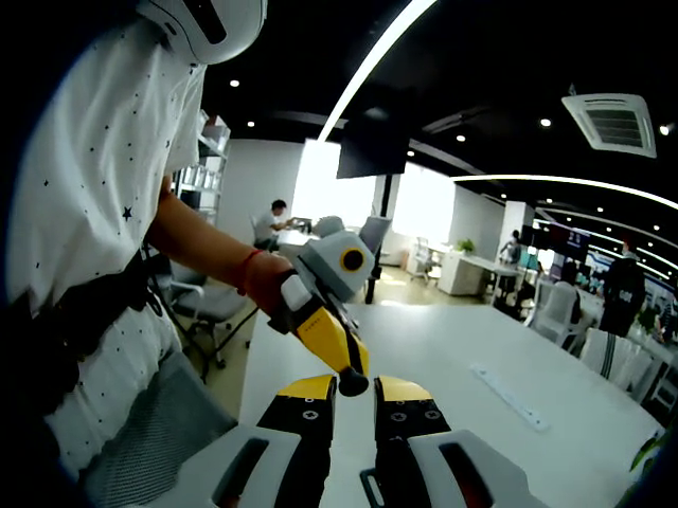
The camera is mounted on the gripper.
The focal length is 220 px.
foreground pick, point (x=360, y=255) vs point (x=518, y=290) - point (x=360, y=255)
foreground pick, point (x=248, y=186) vs point (x=414, y=352) - point (x=414, y=352)
estimated 3D distance, point (x=518, y=290) to point (x=360, y=255) - 15 ft
